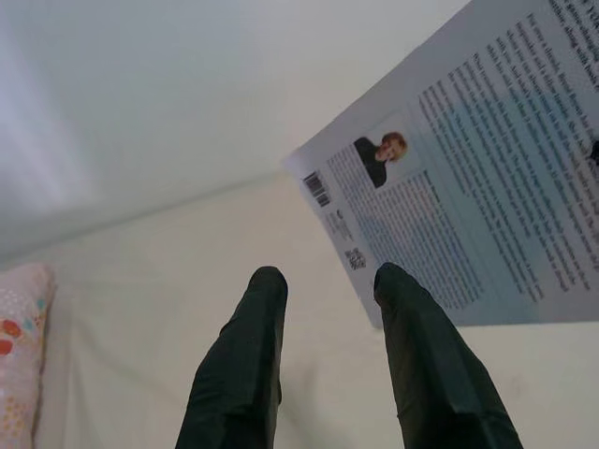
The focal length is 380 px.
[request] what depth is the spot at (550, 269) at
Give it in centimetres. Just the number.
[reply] 17.6
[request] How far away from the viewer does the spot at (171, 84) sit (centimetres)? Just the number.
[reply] 82.2
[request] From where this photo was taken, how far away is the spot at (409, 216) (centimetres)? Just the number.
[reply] 22.0
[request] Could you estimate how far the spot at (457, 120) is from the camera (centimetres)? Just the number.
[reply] 17.2
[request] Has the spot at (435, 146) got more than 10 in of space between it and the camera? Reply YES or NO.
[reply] NO
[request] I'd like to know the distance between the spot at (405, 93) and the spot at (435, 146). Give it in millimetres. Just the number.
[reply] 30
